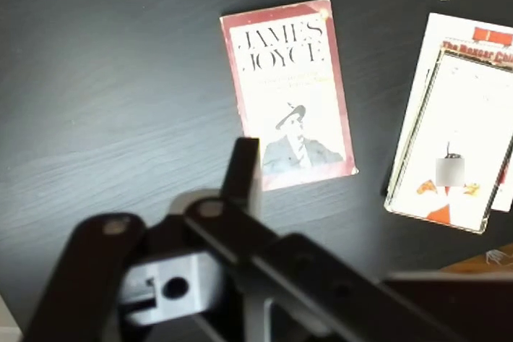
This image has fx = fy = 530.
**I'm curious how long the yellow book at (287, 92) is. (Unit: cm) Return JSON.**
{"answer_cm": 18.6}

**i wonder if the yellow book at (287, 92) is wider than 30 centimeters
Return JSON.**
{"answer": false}

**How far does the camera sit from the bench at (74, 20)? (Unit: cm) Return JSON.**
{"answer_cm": 50.3}

